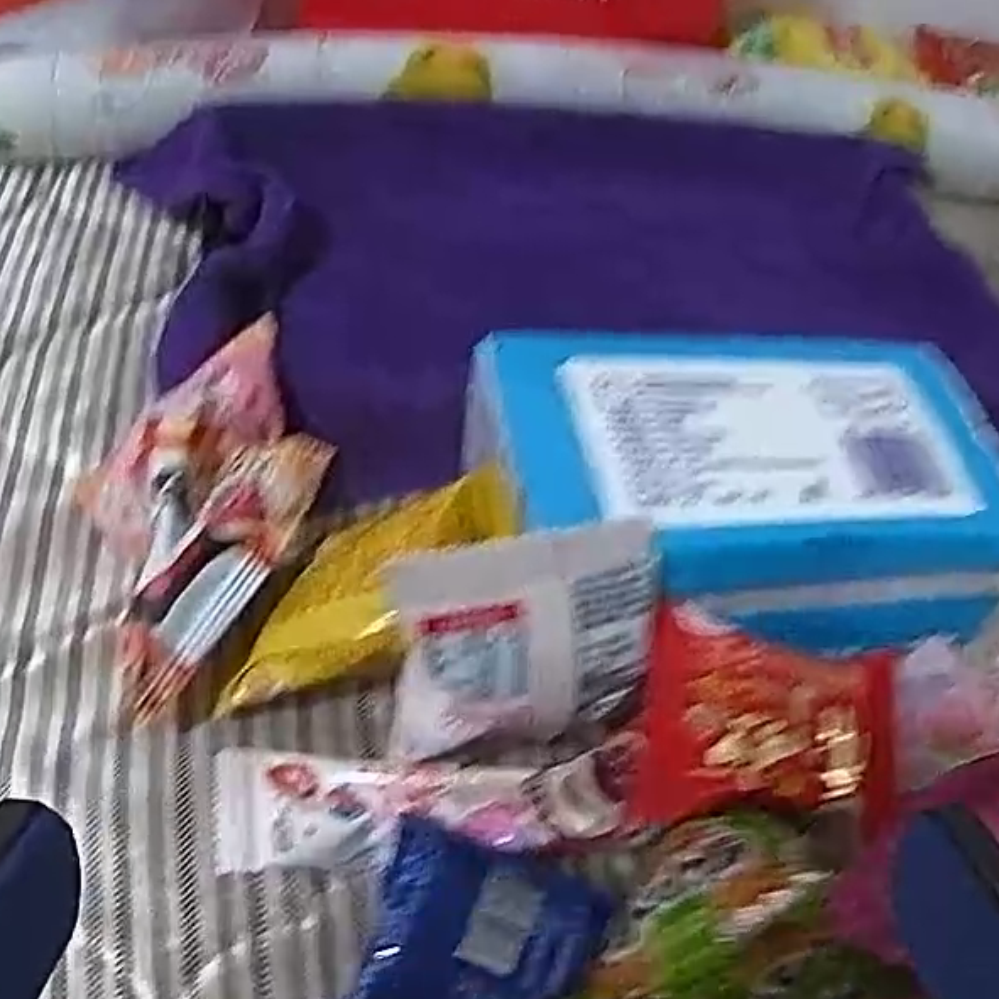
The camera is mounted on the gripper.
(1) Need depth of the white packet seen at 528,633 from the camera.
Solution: I'd say 22.8 centimeters.
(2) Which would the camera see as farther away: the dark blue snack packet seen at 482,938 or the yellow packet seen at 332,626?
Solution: The yellow packet is further away.
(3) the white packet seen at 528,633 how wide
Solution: The white packet seen at 528,633: about 6.0 centimeters.
